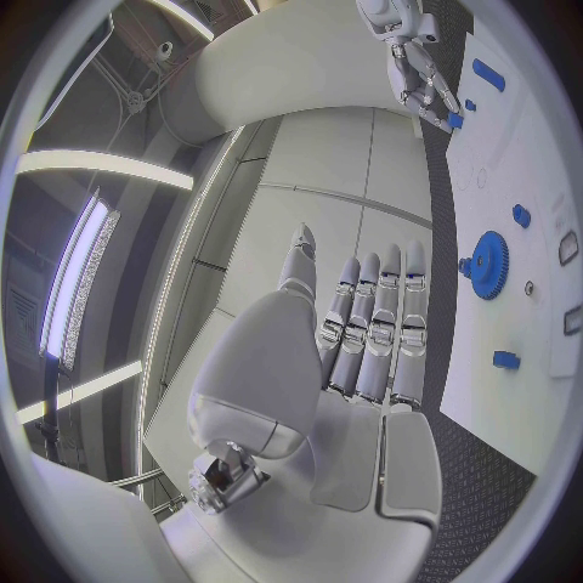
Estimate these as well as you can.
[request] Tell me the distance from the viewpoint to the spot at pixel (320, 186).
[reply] 1041 millimeters
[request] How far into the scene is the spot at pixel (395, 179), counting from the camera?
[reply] 894 millimeters
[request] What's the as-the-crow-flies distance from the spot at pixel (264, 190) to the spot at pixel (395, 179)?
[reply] 959 millimeters
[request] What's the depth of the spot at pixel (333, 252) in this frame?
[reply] 964 millimeters
